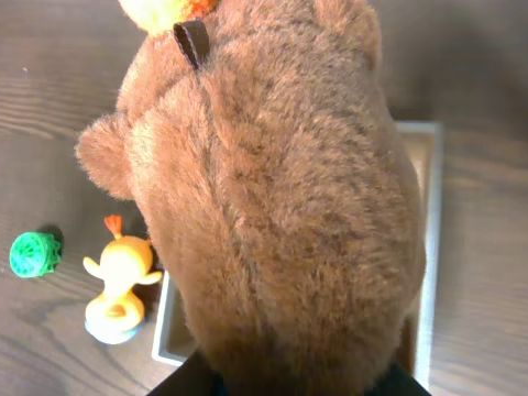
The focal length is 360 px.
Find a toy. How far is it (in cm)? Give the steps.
Location: (116, 308)
Endpoints: (93, 335), (136, 236)
Size in pixels = sqrt((136 - 93)^2 + (335 - 236)^2) = 108 px
Real size ≈ 10.0 cm
Depth = focal length * real size / size in pixels = 360 * 10.0 / 108 = 33.3 cm
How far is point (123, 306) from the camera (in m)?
0.341
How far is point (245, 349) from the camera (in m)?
0.064
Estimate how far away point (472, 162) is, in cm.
31.5
